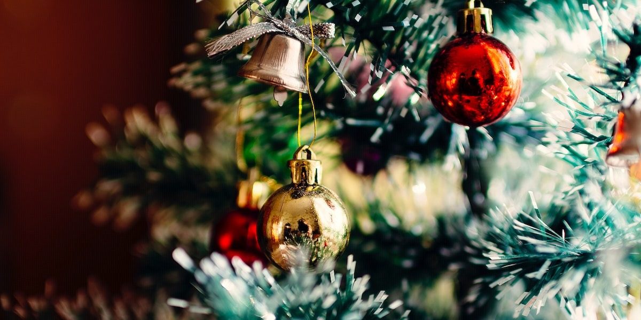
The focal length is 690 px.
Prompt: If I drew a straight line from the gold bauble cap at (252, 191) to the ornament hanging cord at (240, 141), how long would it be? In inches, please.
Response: 1.0 inches

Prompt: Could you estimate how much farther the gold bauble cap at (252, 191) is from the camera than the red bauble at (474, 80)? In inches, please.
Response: 3.0 inches

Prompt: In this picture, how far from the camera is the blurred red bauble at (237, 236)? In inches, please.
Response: 11.8 inches

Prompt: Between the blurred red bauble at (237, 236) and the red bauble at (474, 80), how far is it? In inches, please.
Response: 4.9 inches

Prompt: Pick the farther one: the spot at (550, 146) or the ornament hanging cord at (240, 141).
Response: The ornament hanging cord at (240, 141)

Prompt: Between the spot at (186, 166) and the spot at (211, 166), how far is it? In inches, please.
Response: 0.6 inches

